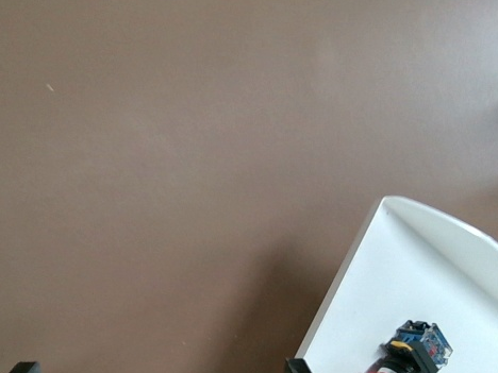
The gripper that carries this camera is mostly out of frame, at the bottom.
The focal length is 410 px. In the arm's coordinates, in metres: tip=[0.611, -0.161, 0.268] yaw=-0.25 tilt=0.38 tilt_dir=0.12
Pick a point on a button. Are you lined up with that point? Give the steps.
Button: pixel (407, 366)
Spot straight below the gripper: (87, 288)
Offset right in the picture ≈ 0.246 m
Offset up in the picture ≈ -0.063 m
Picture right, in the arm's axes = (cos(yaw), sin(yaw)) = (cos(-0.25), sin(-0.25)) = (0.969, -0.247)
Picture up, in the arm's axes = (-sin(yaw), cos(yaw)) = (0.247, 0.969)
Move = offset right * picture right + offset up * picture up = 0.246 * (0.969, -0.247) + (-0.063) * (0.247, 0.969) = (0.223, -0.122) m
Goal = tip + move = (0.611, -0.161) + (0.223, -0.122) = (0.834, -0.283) m
Length of the move = sqrt(0.223^2 + (-0.122)^2) = 0.254 m
Lined up (within 0.02 m)? 0.254 >= 0.02, so no
